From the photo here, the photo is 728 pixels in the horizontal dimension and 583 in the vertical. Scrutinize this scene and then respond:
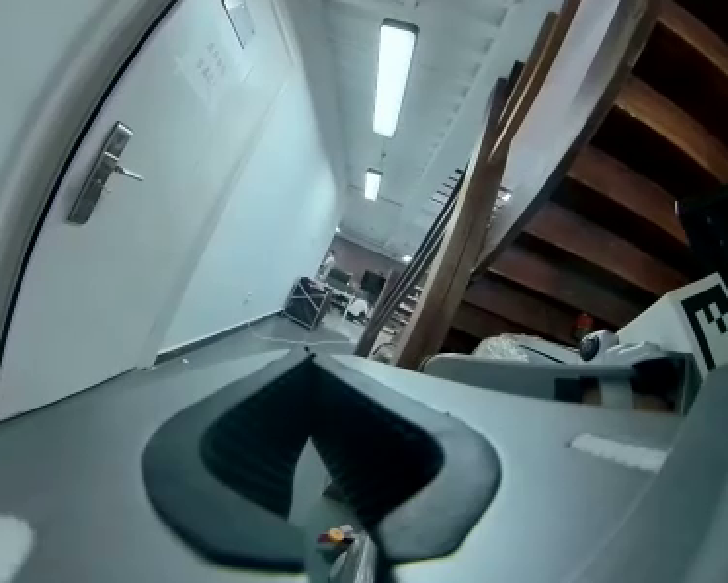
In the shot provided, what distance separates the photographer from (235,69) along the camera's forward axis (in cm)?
88.2

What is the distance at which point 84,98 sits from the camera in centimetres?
43.5

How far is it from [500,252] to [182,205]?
1346mm

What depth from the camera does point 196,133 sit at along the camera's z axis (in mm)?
893

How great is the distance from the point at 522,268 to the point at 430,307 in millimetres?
449

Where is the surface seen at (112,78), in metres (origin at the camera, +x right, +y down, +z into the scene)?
(-0.661, -0.532, 0.461)

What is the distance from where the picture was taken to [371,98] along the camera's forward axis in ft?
6.905

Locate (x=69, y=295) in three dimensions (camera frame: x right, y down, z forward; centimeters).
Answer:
(-93.5, 7.9, 69.0)

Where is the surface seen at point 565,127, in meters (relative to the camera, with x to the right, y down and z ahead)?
(0.696, -0.490, 0.813)

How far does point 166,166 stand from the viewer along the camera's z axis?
840 mm

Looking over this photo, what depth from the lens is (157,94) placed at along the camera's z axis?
612mm

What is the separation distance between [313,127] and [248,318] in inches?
76.50

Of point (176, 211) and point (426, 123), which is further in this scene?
point (426, 123)

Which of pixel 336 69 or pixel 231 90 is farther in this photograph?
pixel 336 69

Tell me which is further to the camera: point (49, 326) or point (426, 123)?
point (426, 123)

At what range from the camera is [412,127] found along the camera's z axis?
2.373m

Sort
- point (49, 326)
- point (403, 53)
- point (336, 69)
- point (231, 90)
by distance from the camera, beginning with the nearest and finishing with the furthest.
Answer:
point (49, 326) → point (231, 90) → point (403, 53) → point (336, 69)

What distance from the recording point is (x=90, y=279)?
755 millimetres

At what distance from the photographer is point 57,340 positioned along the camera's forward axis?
719 mm

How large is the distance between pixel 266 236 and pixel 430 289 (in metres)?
1.477

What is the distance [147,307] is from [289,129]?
1394 mm

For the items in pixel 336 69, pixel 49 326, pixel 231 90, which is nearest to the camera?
pixel 49 326

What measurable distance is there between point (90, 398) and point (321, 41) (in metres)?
2.410
